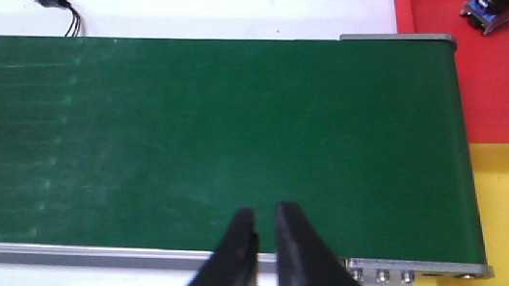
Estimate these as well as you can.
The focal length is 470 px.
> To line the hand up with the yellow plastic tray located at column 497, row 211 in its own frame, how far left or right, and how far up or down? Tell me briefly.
Go 160 millimetres to the right and 107 millimetres down.
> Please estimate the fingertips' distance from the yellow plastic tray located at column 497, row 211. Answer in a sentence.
The gap from the gripper tips to the yellow plastic tray located at column 497, row 211 is around 266 millimetres.
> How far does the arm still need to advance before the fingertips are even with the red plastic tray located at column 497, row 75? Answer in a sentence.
Counting only the direction the gripper points, the red plastic tray located at column 497, row 75 is ahead of the jaw tips by 261 millimetres.
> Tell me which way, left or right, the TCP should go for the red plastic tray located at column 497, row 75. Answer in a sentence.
To reach the red plastic tray located at column 497, row 75, the hand has to go right.
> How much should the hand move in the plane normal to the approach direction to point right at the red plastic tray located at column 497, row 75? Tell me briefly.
You'd move 184 millimetres to the right and 33 millimetres down.
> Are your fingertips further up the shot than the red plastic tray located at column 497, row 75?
No.
